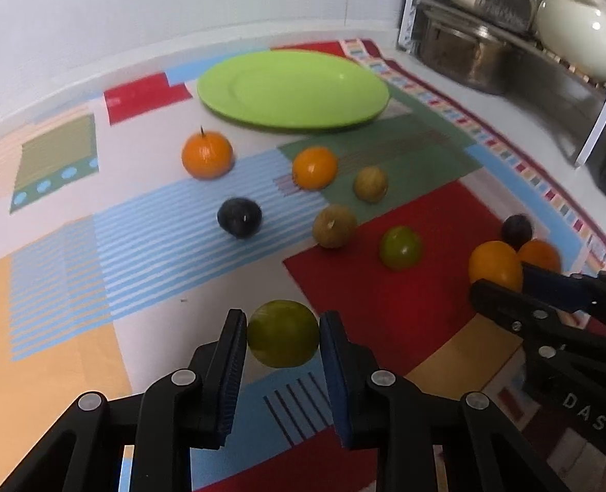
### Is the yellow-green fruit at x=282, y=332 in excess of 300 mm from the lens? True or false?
false

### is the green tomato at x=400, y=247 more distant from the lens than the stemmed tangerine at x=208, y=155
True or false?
false

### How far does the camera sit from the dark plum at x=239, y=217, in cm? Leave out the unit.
19.0

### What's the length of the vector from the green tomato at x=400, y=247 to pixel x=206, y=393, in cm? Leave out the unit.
14.3

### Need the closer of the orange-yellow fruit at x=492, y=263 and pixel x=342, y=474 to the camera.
pixel x=342, y=474

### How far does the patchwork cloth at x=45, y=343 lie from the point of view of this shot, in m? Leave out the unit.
0.143

